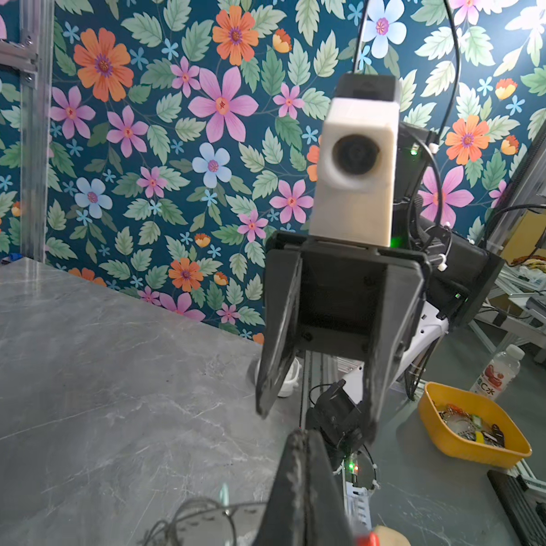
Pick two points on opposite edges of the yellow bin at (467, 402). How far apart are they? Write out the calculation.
Actual span ≈ 26.0 cm
Opposite edges: (419, 412), (529, 444)
Span in pixels = √((529 − 419)² + (444 − 412)²) = 115 px
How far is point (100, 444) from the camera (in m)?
0.446
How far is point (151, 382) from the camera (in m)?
0.562
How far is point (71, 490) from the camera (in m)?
0.388
